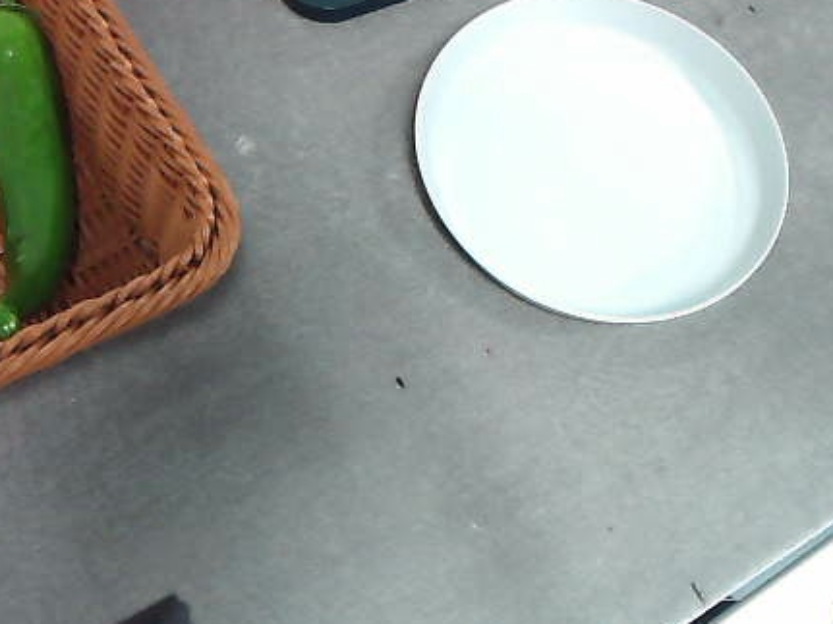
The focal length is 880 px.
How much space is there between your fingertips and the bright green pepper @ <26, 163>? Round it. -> 33 centimetres.
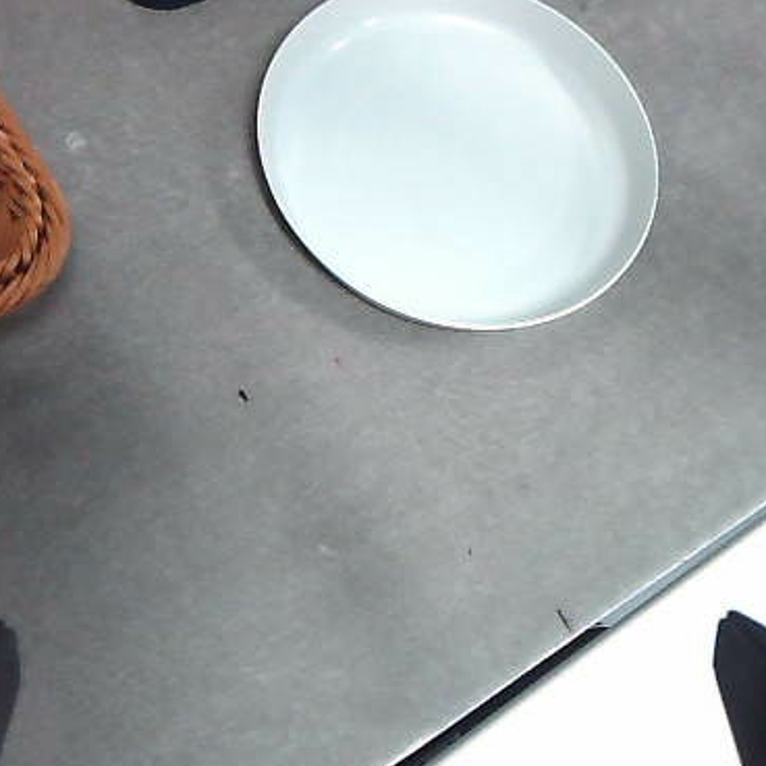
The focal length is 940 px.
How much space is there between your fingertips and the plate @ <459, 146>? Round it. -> 36 centimetres.
